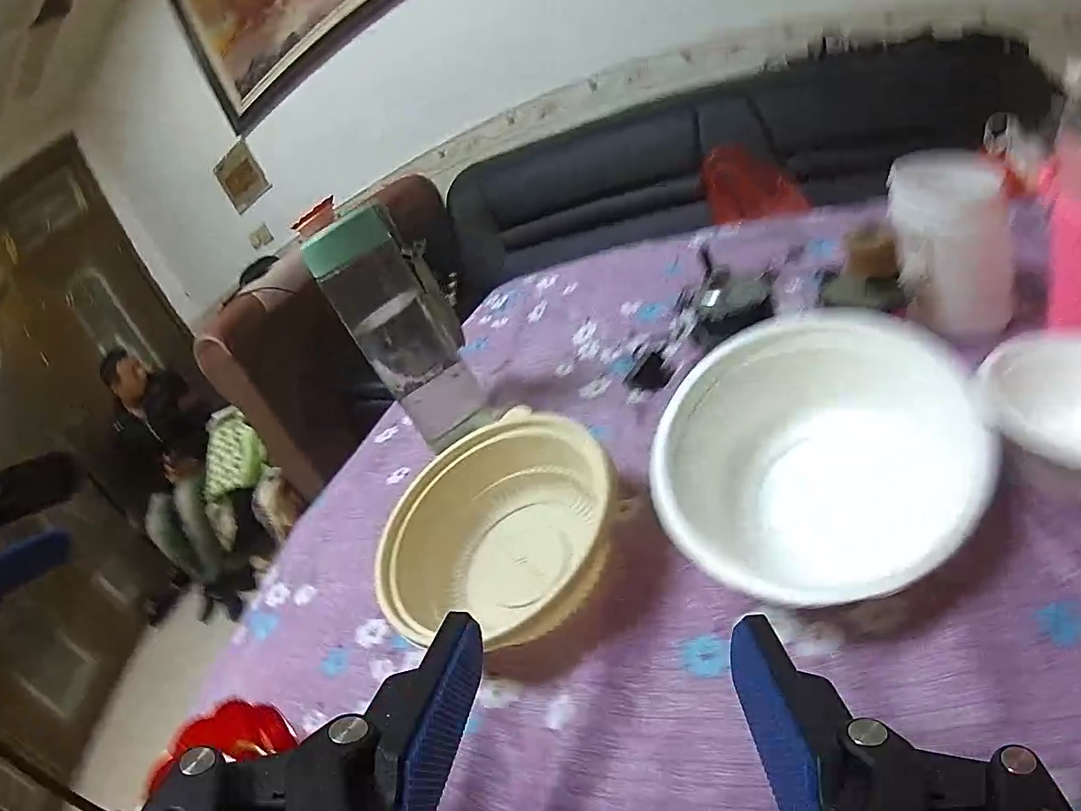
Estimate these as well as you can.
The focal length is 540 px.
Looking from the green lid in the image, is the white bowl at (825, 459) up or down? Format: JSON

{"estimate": "down"}

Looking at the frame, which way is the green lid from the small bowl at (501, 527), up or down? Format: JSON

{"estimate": "up"}

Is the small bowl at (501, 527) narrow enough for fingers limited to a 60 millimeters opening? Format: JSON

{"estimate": false}

